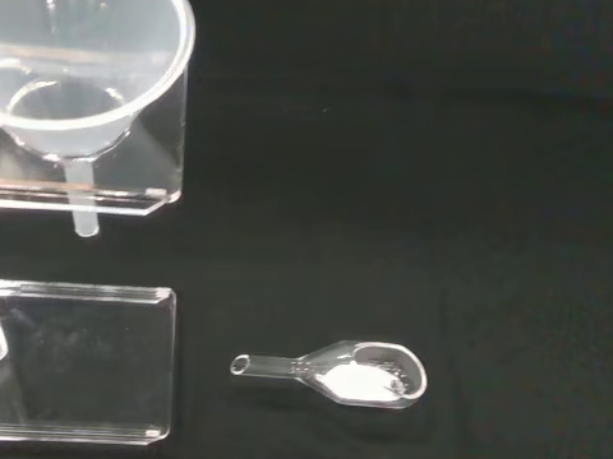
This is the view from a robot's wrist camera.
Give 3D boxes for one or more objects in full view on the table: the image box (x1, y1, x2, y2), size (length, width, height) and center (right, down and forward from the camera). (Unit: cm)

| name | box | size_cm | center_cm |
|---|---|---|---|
| clear glass scoop | [230, 342, 427, 409] | [10.4, 3.0, 2.1] | [1.2, 7.8, 43.0] |

